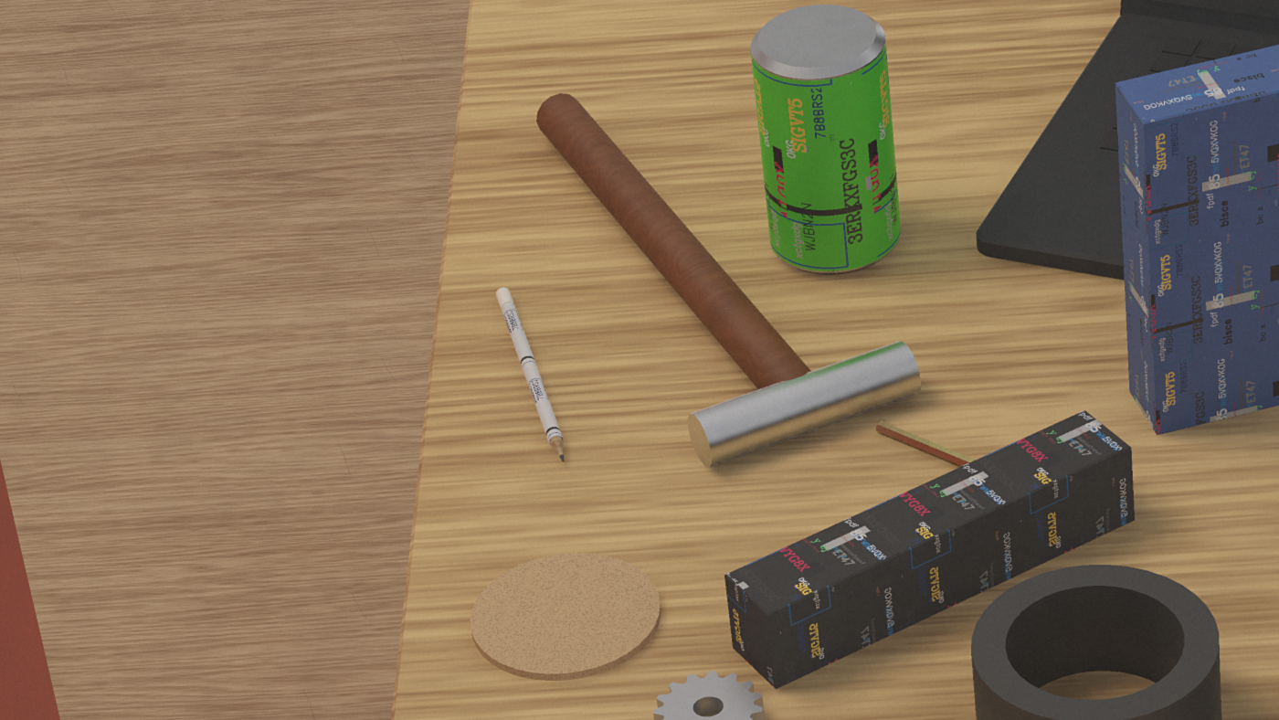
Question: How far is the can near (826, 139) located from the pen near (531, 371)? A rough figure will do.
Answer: 0.2 metres

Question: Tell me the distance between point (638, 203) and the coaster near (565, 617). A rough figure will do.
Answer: 0.3 metres

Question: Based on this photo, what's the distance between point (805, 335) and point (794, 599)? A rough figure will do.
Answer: 0.3 metres

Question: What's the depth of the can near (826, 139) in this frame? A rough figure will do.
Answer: 2.2 metres

